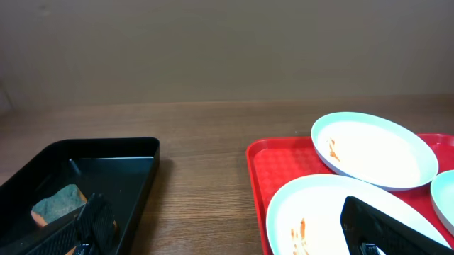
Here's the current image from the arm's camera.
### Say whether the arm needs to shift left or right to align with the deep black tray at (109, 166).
From what I can see, left.

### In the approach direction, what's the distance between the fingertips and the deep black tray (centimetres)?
Around 24.4cm forward.

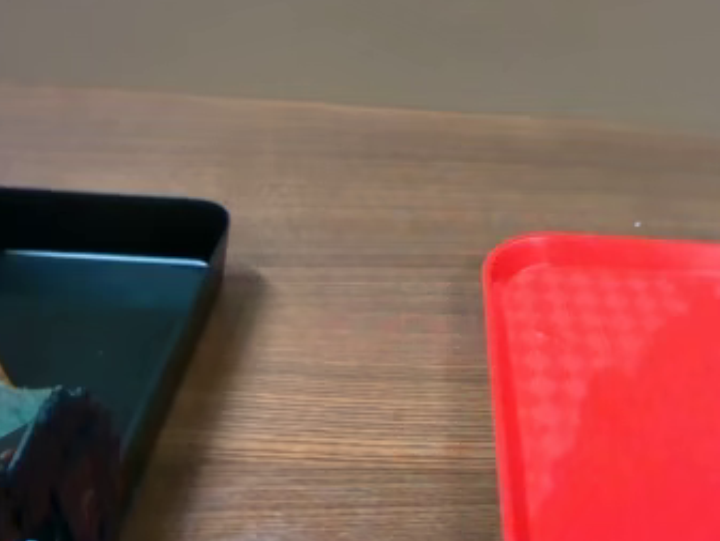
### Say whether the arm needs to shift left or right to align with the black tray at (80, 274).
From what I can see, left.

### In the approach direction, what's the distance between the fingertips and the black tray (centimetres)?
Around 24.3cm forward.

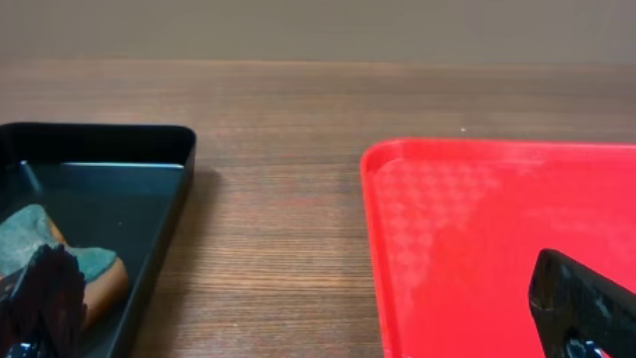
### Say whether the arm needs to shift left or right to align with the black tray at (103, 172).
From what I can see, left.

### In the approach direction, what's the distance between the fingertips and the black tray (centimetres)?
Around 26.0cm forward.

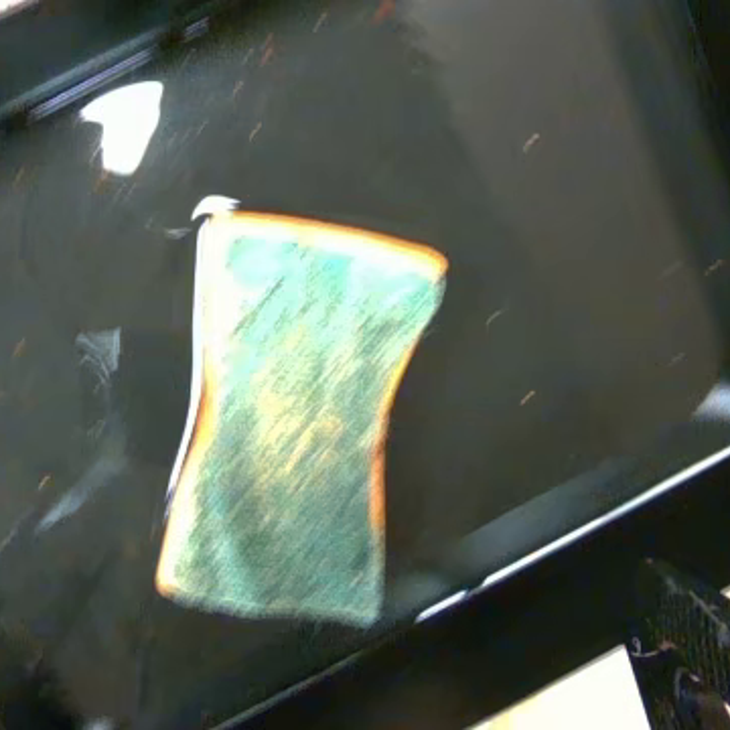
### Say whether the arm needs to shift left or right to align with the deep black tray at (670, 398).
From what I can see, right.

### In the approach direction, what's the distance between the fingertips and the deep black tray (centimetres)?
Around 10.0cm forward.

